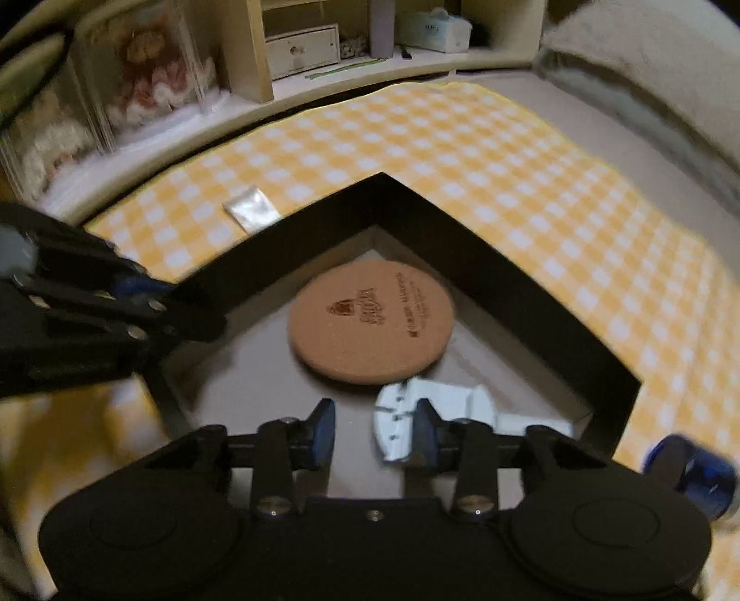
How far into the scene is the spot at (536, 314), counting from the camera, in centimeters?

It's about 17.2cm away.

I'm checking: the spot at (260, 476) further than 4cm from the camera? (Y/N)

Y

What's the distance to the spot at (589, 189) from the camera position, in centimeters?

The depth is 33.5cm.

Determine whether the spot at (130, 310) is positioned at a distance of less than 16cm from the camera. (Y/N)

Y

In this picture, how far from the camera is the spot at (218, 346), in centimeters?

Approximately 19.3cm.

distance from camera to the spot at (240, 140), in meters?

It's 0.331m away.

